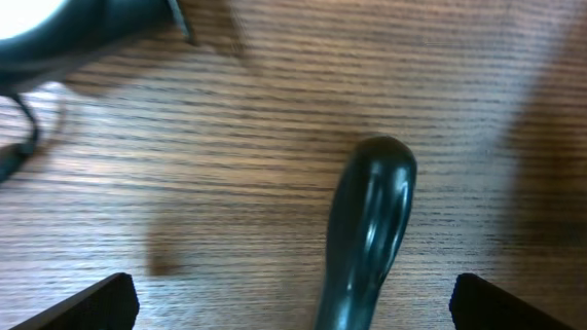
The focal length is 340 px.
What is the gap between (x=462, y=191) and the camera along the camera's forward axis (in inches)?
4.33

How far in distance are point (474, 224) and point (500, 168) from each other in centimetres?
2.1

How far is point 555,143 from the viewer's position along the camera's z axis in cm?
10.9

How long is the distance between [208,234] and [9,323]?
0.070 m

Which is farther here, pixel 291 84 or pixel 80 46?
pixel 291 84

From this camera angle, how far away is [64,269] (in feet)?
0.339

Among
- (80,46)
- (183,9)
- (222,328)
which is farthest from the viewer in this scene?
(222,328)

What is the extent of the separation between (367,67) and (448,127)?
0.107ft

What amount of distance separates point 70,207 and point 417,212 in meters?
0.109

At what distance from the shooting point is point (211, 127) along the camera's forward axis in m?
0.098

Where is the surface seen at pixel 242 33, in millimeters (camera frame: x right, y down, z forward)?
(-14, -37, 94)

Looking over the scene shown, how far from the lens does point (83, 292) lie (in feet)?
0.257

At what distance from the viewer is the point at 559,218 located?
11.6cm

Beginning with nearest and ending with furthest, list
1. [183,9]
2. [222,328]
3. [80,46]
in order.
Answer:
[80,46]
[183,9]
[222,328]

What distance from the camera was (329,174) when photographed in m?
0.105

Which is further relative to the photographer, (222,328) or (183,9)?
(222,328)

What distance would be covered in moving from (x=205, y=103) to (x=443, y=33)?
73mm

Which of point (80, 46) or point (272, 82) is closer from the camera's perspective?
point (80, 46)

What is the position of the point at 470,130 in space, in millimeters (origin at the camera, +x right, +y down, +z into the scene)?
(56, -11, 106)

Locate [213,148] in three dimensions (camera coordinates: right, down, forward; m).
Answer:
(-0.024, -0.005, 0.100)

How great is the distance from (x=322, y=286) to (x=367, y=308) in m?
0.019

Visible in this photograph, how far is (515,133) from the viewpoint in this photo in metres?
0.107

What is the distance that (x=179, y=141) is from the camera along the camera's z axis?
98mm
